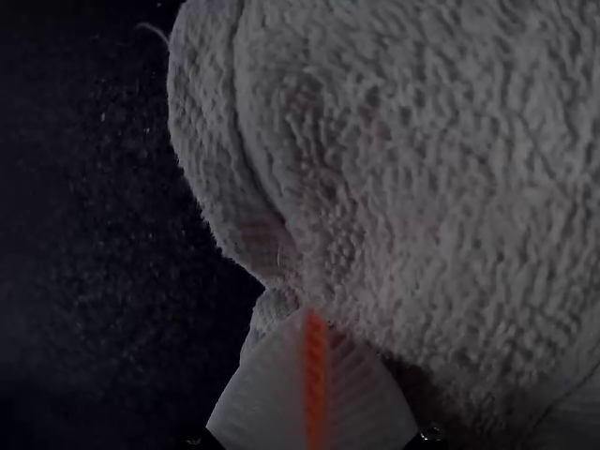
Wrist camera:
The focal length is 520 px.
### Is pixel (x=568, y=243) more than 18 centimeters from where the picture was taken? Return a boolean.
false

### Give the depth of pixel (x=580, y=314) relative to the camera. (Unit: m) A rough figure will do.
Close to 0.09 meters.

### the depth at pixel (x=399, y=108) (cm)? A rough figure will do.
11 centimeters from the camera.

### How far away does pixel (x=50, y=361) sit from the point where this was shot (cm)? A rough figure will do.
Estimated at 23 centimeters.

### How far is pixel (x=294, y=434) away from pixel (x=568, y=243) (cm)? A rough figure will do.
~7 centimeters

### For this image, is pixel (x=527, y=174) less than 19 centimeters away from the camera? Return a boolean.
true

